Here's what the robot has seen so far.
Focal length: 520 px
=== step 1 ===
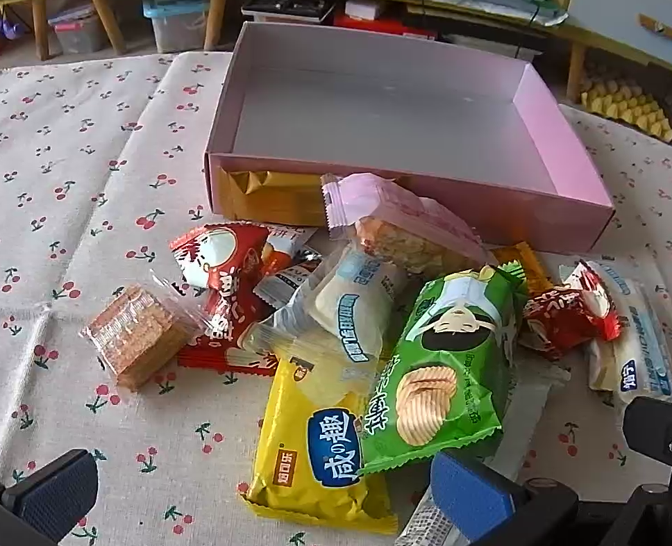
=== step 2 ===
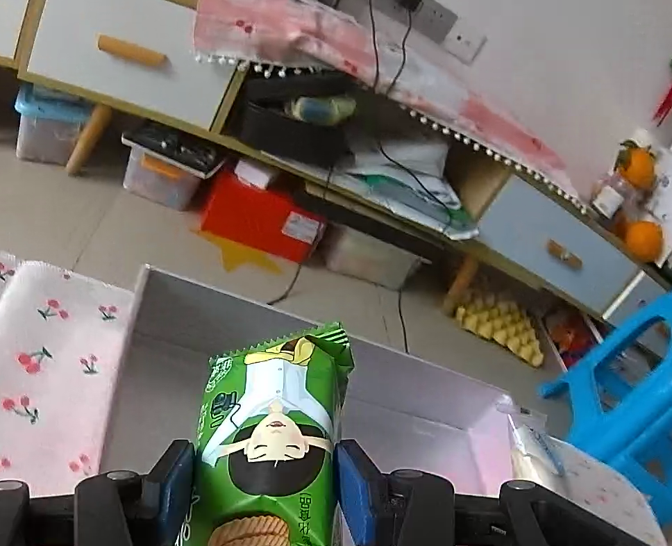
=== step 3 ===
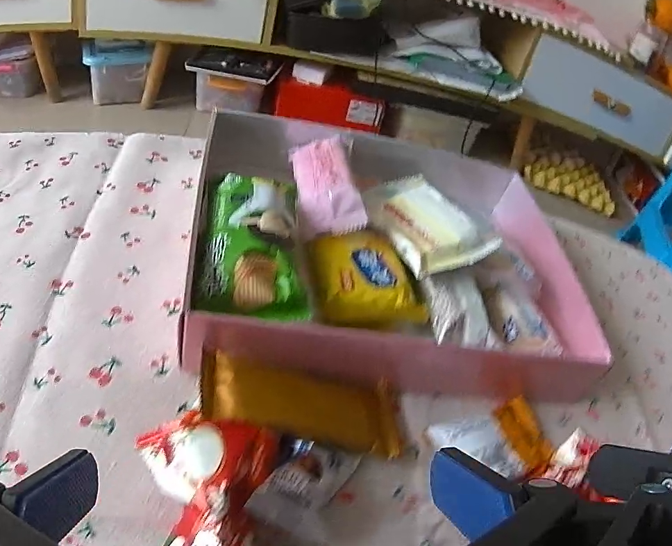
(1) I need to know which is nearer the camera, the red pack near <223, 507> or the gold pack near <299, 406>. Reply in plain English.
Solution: Of the red pack near <223, 507> and the gold pack near <299, 406>, the one in front from the camera's view is the red pack.
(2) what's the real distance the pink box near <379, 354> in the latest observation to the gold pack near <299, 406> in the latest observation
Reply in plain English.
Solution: Taking depth into account, the pink box near <379, 354> in the latest observation and the gold pack near <299, 406> in the latest observation are 0.046 metres apart.
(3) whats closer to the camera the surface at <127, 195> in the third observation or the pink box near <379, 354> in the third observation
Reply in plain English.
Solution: In the comparison between the surface at <127, 195> in the third observation and the pink box near <379, 354> in the third observation, the closer to the camera is the pink box near <379, 354> in the third observation.
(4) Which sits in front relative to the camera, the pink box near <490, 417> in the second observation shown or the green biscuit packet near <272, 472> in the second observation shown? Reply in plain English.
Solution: In the depth comparison of the pink box near <490, 417> in the second observation shown and the green biscuit packet near <272, 472> in the second observation shown, the closer one is the green biscuit packet.
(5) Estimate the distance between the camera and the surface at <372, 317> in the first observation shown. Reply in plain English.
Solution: Seen from the camera, the surface at <372, 317> in the first observation shown lies at a depth of 0.223 metres.
